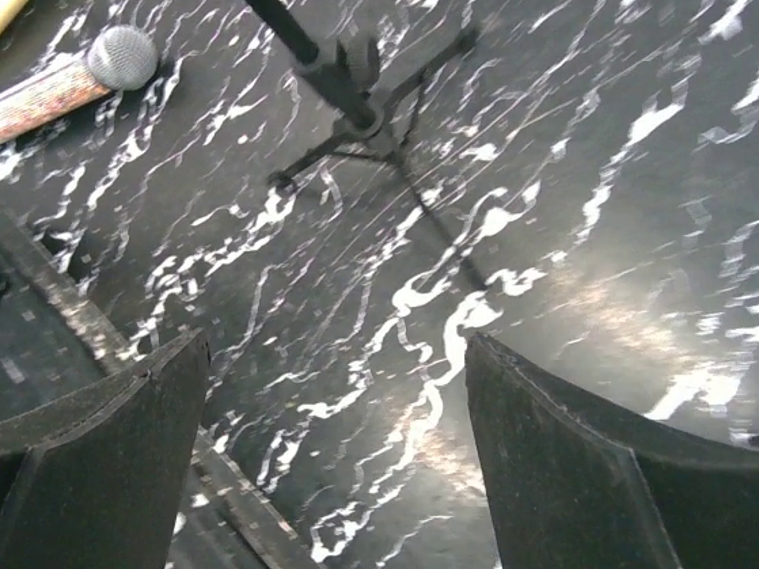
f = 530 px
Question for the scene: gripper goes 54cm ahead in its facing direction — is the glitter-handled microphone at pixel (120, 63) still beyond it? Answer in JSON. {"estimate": false}
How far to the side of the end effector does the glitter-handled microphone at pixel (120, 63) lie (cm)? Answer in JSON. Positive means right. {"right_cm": -18.1}
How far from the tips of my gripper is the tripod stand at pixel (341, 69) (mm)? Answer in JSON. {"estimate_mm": 135}
